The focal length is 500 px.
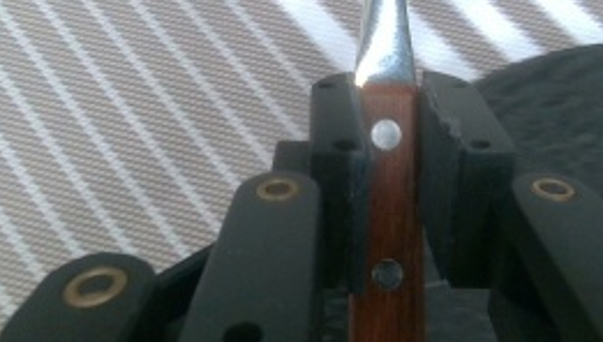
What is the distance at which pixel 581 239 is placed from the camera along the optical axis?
0.065 metres

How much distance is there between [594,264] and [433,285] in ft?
0.247

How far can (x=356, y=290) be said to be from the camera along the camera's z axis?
0.095 m

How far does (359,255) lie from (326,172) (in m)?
0.018

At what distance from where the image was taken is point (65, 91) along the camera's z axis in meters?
0.177

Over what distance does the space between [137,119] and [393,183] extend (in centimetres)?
10.3

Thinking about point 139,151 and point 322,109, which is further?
point 139,151

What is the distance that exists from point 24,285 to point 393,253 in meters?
0.122

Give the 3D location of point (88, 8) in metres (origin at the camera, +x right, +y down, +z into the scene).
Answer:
(-0.074, -0.057, 0.184)

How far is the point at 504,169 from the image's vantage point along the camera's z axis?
8.0 centimetres

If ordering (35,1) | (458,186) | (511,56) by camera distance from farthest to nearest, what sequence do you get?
1. (35,1)
2. (511,56)
3. (458,186)

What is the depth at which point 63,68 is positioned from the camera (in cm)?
17.9

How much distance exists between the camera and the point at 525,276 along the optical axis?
75mm

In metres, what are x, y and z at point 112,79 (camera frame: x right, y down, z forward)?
(-0.063, -0.031, 0.176)

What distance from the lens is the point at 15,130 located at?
0.574 ft

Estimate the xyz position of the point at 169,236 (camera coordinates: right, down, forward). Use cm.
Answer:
(-4.0, 2.0, 16.0)

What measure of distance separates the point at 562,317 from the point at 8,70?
0.613 ft

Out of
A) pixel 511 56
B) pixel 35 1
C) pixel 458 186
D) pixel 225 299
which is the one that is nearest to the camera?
pixel 225 299

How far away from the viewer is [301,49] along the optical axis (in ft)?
0.559

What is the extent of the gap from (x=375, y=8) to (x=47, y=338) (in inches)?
3.27

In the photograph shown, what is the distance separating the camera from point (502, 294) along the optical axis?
77 mm

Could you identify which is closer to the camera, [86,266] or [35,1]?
[86,266]
